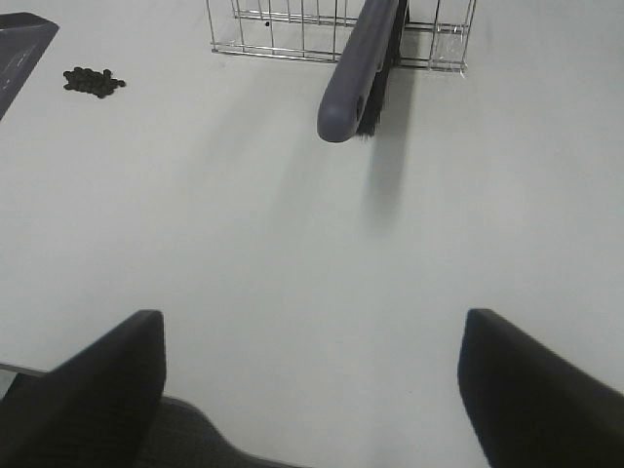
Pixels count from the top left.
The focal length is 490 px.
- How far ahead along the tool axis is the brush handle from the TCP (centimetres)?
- Still 23.4 cm.
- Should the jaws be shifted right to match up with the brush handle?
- yes
